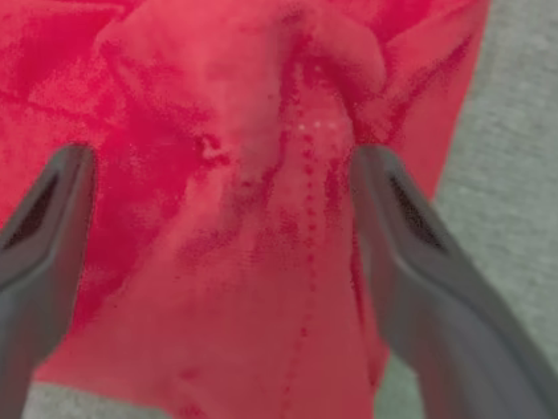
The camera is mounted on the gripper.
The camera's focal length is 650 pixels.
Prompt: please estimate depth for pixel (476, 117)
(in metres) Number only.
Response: 0.124

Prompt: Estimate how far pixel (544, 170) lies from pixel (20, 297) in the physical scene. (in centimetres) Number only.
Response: 9.4

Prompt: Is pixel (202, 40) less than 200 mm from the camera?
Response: yes

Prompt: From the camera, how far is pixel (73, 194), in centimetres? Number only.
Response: 9.2

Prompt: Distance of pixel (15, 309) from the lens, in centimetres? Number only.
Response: 7.6

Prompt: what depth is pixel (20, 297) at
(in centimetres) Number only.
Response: 7.7

